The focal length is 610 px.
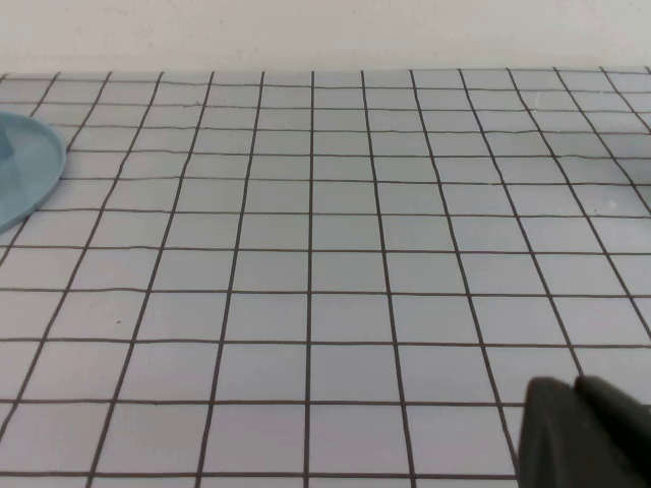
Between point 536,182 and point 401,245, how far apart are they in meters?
0.125

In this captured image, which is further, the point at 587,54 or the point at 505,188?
the point at 587,54

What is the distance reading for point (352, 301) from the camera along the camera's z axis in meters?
0.346

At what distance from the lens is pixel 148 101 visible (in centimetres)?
50.4

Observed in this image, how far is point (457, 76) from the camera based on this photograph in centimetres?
55.6

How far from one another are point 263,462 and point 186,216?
0.594 ft

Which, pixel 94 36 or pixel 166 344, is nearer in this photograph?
pixel 166 344

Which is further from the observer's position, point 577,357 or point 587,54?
point 587,54

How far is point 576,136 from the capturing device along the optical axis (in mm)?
486

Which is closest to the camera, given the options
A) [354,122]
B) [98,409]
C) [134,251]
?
[98,409]

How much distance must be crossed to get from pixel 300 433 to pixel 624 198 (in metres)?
0.288

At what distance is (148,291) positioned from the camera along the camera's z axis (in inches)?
13.63

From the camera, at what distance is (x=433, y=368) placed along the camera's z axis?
12.32 inches

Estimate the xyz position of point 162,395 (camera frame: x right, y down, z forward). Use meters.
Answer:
(-0.074, 0.069, 0.295)

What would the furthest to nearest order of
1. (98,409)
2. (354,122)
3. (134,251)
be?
(354,122) → (134,251) → (98,409)

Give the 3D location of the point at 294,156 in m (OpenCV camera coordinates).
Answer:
(-0.017, -0.071, 0.453)

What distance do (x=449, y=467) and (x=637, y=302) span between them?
0.532ft

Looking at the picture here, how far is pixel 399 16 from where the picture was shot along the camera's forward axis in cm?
52.8

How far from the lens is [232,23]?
519mm

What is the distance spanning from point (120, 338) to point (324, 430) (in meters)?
0.118

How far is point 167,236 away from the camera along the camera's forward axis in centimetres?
38.2

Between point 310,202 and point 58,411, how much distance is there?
0.658 ft

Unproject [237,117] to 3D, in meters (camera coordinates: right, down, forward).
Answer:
(-0.063, -0.108, 0.491)
